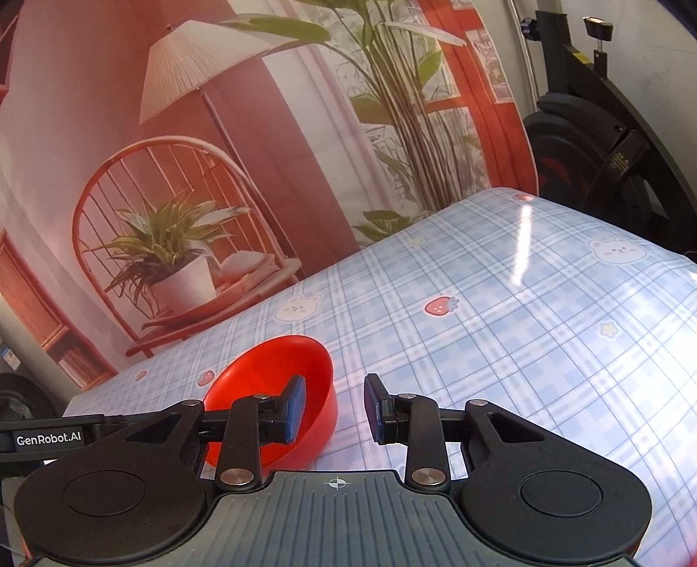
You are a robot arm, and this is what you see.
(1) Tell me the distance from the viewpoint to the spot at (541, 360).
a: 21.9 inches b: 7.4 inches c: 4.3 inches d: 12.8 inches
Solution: b
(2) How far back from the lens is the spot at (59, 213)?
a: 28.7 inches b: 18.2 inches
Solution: b
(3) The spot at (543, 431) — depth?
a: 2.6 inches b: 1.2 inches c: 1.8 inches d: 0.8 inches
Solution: a
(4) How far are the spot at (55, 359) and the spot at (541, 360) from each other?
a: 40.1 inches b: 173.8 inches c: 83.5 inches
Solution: a
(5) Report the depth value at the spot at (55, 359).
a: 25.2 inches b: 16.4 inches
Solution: a
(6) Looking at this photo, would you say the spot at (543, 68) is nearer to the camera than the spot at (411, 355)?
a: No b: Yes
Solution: a
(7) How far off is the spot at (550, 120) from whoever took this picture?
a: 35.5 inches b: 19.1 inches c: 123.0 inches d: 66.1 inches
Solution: b
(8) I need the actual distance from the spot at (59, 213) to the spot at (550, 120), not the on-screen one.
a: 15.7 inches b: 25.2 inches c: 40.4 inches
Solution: c
